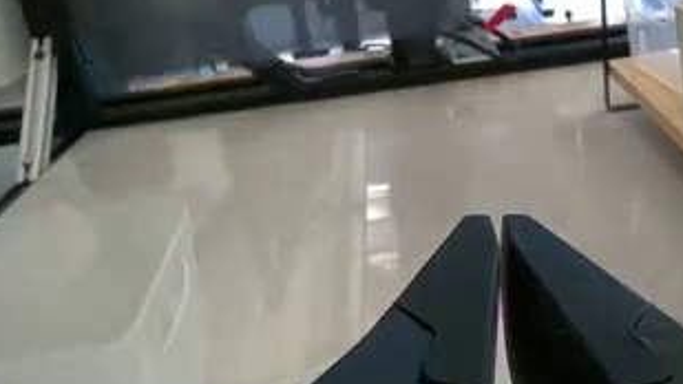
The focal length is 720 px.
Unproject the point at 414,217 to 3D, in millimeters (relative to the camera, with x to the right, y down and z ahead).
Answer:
(53, 18, 513)

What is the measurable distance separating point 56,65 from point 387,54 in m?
0.348

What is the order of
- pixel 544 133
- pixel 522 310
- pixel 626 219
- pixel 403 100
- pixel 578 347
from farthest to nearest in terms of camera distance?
pixel 403 100 → pixel 544 133 → pixel 626 219 → pixel 522 310 → pixel 578 347

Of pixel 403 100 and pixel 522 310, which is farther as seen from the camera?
pixel 403 100

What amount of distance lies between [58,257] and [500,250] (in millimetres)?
460

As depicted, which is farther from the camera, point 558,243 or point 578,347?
point 558,243

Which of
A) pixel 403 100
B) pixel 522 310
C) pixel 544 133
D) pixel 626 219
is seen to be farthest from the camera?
pixel 403 100

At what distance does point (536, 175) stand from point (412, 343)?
0.486 m

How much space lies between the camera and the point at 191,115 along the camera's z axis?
0.818m

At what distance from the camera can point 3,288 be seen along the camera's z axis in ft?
1.661

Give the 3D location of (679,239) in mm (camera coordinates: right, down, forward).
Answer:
(205, 30, 420)

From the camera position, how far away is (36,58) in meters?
0.788

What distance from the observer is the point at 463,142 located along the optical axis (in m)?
0.618

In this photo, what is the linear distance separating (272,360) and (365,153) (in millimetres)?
274

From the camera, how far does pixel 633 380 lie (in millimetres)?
61

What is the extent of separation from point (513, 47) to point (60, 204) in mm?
472

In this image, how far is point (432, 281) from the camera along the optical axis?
0.274 feet

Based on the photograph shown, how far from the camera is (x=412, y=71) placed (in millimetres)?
776

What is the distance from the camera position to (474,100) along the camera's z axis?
2.321 ft

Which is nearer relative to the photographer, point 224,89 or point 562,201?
point 562,201

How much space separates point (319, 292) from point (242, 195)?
0.571 feet

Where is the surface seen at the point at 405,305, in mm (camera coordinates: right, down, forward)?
(7, 12, 78)

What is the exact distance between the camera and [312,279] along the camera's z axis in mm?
465
